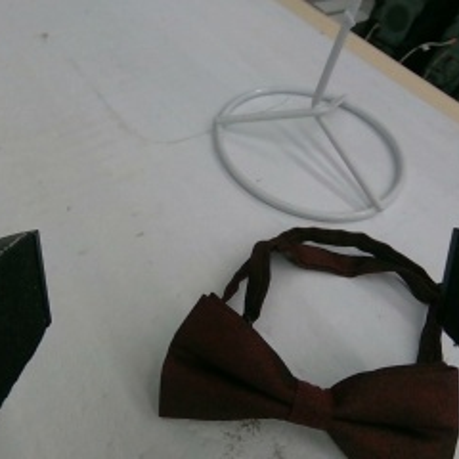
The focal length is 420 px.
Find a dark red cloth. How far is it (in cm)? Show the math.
Position in the image: (387, 414)
Edge pixels: (193, 310), (454, 368)
Size in pixels = √((454 − 193)² + (368 − 310)²) = 267 px
Actual size ≈ 10.8 cm
Depth = focal length × actual size / size in pixels = 420 × 10.8 / 267 = 17.0 cm
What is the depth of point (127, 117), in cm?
29.4
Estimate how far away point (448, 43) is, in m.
1.42
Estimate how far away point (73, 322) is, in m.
0.20
